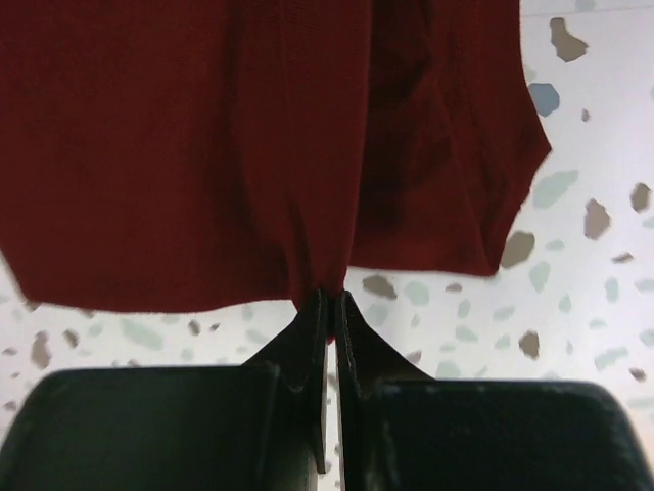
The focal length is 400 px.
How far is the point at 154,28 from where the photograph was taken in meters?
0.163

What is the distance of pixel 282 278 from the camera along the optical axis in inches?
8.17

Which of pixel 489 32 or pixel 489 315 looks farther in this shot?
pixel 489 315

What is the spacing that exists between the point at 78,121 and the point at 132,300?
94mm

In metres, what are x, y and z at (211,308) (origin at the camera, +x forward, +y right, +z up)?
(0.216, -0.067, -0.030)

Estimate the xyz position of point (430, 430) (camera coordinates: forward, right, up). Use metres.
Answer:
(0.031, 0.007, -0.014)

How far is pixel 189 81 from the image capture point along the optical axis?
0.172 m

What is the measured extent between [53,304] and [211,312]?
0.088 m

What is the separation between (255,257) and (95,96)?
0.102 m

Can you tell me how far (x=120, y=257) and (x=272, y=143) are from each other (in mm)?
102

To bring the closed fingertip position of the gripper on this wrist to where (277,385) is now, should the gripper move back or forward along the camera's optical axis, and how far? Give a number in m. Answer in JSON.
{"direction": "back", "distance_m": 0.110}

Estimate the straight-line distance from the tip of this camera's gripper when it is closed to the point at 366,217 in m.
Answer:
0.056

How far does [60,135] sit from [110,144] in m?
0.023

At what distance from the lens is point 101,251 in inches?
8.15

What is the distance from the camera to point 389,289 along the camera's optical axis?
0.214 metres

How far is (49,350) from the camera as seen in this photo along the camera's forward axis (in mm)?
249

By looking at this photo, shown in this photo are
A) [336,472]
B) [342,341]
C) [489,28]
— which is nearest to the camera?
[342,341]

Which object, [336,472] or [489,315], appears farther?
[336,472]

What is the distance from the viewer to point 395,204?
18.6cm

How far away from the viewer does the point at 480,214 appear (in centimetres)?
18.7

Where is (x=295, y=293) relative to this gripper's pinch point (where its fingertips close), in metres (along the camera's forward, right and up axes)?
(0.049, -0.018, -0.002)

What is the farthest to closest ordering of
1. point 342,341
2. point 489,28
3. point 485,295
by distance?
point 485,295
point 489,28
point 342,341

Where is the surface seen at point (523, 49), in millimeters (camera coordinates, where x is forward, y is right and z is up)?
(160, 76, 81)

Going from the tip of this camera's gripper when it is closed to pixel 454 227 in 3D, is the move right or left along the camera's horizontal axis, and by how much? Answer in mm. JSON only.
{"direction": "right", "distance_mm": 57}

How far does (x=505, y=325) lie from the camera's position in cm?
22.0

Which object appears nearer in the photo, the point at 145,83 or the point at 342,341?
the point at 342,341

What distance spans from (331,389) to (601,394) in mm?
80
